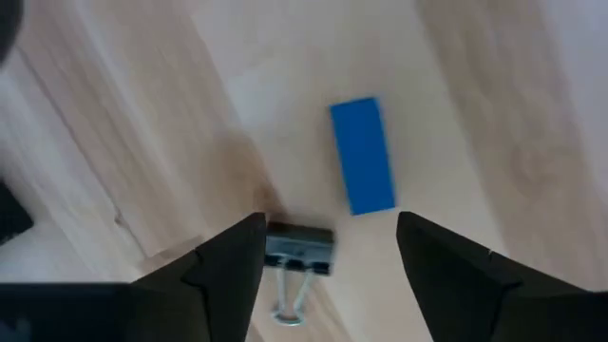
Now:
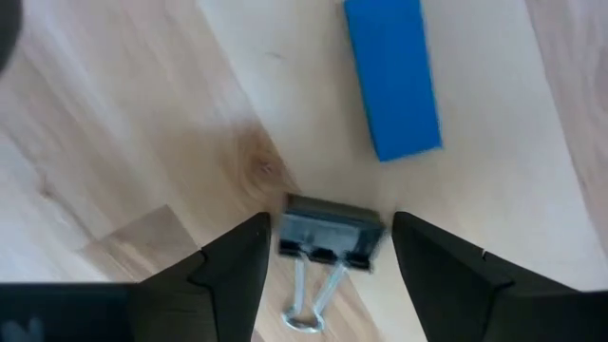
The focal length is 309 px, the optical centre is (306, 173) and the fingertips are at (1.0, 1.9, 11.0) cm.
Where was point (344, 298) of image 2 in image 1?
[316, 301]
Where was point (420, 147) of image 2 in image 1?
[380, 206]
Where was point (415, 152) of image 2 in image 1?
[377, 210]
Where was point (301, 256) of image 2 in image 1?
[281, 266]
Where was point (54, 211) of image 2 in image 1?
[123, 236]
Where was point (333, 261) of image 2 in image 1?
[304, 270]
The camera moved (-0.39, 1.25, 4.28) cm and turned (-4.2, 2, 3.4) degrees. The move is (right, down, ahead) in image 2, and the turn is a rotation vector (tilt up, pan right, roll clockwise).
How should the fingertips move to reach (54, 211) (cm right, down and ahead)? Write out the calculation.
Same point in image 1: (123, 236)
Lens distortion: small
Without the rotation = (123, 236) rotated by (4.2, -2, -3.4) degrees = (114, 225)
Disparity in x = 114 − 54 = 60 px
Pixels from centre = 114 − 306 = -192 px
Depth = (focal length × move right − pixels from centre × move ahead) / disparity = (309 × (-0.39) − (-192) × 4.28) / 60 = (-120.51 − (-821.76)) / 60 = 701.25 / 60 = 11.7 cm
Right of the camera ≈ -9.7 cm
Down from the camera ≈ 1.5 cm
Offset = (right, down, depth) − fingertips = (-9.7, 1.5, 11.7) − (1.0, 1.9, 11.0) = (-10.7, -0.4, 0.7) cm
Would closing now pinch that exact spot? no
